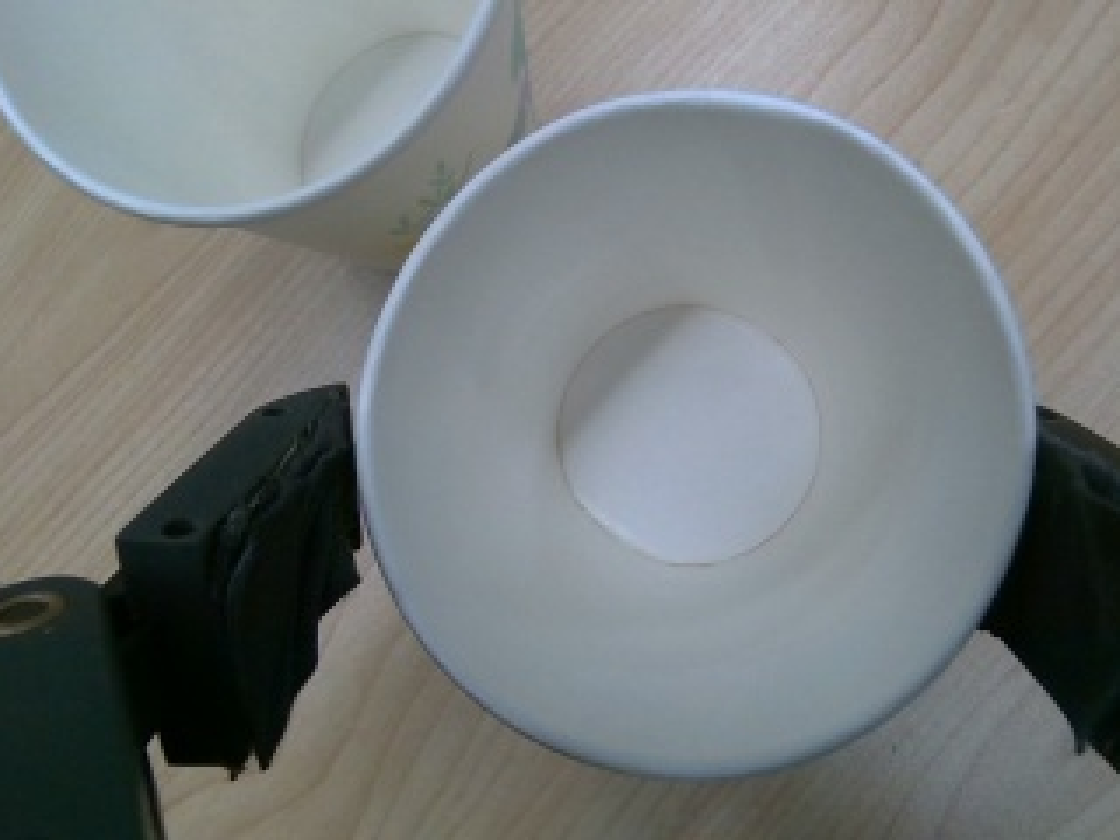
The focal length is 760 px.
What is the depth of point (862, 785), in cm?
15.3
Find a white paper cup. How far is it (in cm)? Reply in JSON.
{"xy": [698, 418], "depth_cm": 14.0}
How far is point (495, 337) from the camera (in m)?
0.100
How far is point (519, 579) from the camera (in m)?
0.096
